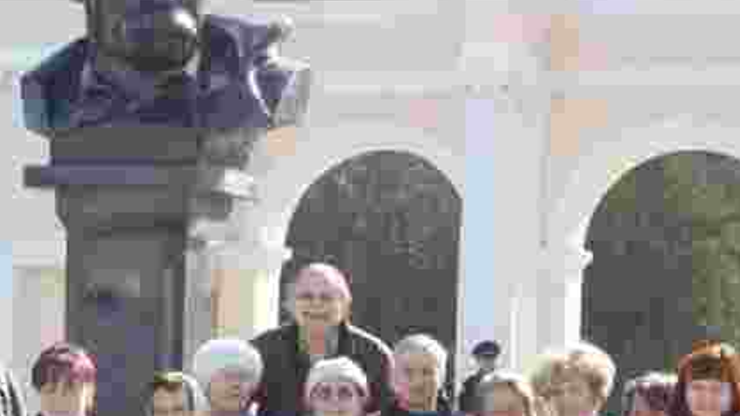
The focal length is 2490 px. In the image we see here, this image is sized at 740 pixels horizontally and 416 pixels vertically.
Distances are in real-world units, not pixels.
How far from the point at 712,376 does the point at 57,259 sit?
17.0 metres

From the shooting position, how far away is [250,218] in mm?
23009

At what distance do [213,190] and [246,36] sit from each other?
0.54 m

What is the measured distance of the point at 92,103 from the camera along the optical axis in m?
8.42

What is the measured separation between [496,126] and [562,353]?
1467 cm

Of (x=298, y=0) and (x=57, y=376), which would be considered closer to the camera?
(x=57, y=376)

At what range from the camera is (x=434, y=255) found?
3966cm

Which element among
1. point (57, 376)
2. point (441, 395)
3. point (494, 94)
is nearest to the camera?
point (57, 376)

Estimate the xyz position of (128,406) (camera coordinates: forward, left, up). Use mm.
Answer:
(8260, 804, -660)

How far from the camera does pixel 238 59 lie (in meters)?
8.50

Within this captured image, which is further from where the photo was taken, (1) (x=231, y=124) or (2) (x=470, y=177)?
(2) (x=470, y=177)

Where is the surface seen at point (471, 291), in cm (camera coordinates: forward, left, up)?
(2235, -91, -74)

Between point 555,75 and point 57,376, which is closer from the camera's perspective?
point 57,376

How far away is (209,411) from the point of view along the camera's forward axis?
7.08 metres

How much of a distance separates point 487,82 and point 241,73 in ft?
45.7

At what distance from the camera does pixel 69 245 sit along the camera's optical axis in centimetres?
851

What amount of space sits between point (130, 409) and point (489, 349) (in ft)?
26.8

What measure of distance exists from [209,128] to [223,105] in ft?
0.30

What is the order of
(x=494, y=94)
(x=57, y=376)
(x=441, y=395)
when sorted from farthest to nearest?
1. (x=494, y=94)
2. (x=441, y=395)
3. (x=57, y=376)

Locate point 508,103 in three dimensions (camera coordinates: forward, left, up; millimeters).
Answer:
(22359, -1237, 931)

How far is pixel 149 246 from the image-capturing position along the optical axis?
329 inches

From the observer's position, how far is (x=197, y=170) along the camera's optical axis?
8.31m

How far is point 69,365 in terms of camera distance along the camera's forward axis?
687 centimetres
